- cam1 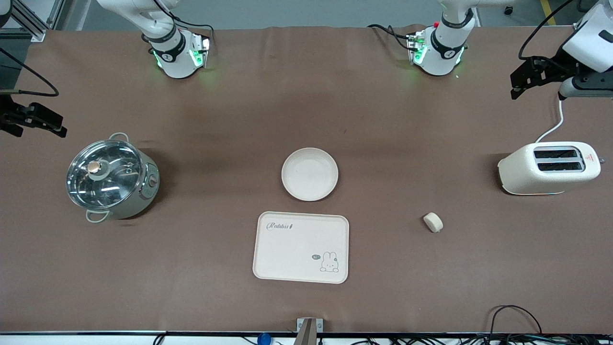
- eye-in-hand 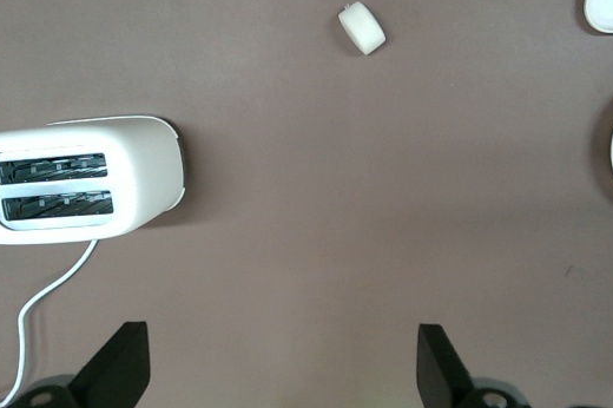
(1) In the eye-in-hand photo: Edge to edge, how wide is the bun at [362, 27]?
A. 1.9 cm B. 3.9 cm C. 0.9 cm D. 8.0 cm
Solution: B
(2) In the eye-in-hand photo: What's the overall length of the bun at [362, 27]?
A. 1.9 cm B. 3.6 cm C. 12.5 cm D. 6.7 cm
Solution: D
